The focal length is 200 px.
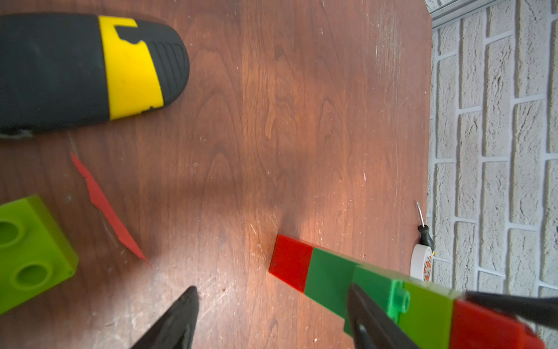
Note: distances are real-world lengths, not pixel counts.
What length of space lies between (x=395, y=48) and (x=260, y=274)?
400mm

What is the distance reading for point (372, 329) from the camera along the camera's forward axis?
70mm

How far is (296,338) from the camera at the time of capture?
194 millimetres

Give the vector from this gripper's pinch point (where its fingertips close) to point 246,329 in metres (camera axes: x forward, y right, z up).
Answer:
(0.058, -0.023, -0.059)

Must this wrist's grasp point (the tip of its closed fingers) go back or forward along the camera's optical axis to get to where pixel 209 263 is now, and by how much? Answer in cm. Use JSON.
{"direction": "forward", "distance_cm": 3.7}

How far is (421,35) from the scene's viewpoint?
0.445 m

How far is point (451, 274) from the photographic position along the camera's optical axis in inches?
21.51

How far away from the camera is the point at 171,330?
6.8 centimetres

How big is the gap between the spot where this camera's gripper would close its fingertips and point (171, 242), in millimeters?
67

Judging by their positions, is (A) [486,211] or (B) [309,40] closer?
(B) [309,40]

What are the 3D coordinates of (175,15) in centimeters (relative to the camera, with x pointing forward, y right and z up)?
(11.4, -5.8, 9.0)

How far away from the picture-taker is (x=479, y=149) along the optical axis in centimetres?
49.4

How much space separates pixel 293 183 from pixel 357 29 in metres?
0.219

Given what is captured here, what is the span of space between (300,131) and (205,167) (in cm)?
9.8

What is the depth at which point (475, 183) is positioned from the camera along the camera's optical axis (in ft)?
1.646

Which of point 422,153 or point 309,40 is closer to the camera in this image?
point 309,40

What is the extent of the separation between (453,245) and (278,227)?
62.5 cm

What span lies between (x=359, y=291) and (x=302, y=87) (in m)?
0.166

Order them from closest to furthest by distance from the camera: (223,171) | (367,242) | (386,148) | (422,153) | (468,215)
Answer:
(223,171) < (367,242) < (386,148) < (422,153) < (468,215)

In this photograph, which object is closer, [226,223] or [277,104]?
[226,223]

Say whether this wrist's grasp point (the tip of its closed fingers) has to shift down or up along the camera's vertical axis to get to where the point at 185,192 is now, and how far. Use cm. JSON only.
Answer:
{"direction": "up", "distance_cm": 4.3}

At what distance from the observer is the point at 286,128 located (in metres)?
0.176

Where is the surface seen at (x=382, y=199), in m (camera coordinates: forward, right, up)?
(0.318, 0.174, -0.030)

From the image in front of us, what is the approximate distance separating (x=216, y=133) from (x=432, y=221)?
0.679 m

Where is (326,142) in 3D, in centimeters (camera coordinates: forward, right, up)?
(21.6, 5.7, 3.8)

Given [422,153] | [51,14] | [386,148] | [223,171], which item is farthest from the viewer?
[422,153]

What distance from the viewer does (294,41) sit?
179 mm
